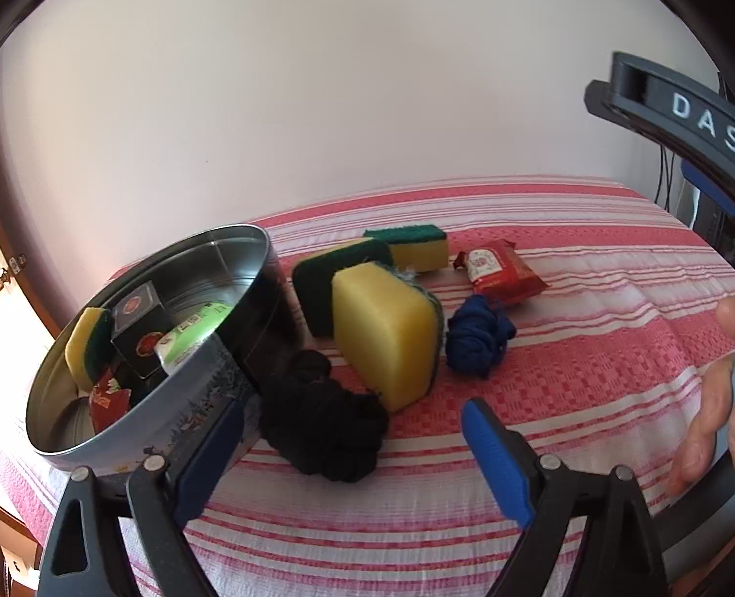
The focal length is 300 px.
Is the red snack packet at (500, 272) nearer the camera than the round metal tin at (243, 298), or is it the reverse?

round metal tin

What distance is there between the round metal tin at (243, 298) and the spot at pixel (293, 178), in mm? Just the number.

414

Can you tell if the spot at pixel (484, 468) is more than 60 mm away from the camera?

yes

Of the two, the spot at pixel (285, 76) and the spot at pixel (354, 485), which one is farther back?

spot at pixel (285, 76)

